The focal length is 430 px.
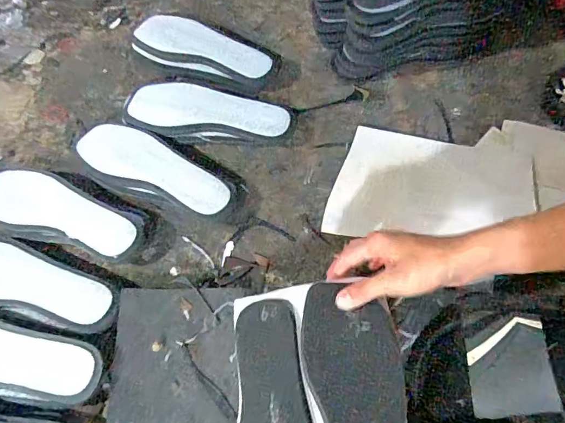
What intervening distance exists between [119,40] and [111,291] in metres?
0.447

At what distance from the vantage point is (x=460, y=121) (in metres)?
0.649

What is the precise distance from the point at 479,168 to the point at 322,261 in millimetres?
256

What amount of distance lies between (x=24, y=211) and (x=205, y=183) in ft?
0.791

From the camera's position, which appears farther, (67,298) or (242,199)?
(242,199)

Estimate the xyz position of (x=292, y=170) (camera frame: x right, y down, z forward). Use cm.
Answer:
(1.5, -5.8, 60.3)

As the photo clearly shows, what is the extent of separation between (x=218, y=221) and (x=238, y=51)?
27.6 centimetres

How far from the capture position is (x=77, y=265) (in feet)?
1.742

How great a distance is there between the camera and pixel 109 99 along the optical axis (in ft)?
2.190

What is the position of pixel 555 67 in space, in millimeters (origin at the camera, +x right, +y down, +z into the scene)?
(417, -220, 655)

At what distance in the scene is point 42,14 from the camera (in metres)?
0.756

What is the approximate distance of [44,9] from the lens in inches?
29.93

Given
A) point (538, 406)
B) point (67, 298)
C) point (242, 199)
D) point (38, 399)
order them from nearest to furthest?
point (538, 406), point (38, 399), point (67, 298), point (242, 199)

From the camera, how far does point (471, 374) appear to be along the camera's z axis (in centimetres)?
44.6

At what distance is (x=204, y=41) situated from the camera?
667 mm

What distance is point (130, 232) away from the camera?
54.9cm

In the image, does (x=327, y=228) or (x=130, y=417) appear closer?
(x=130, y=417)

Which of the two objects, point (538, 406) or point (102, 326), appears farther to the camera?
point (102, 326)

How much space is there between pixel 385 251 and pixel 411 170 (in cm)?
20.7

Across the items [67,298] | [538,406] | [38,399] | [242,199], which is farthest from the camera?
[242,199]

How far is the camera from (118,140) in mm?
599

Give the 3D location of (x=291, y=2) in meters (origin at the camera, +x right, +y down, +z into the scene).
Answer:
(0.016, -0.391, 0.798)

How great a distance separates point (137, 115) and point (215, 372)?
0.376 meters
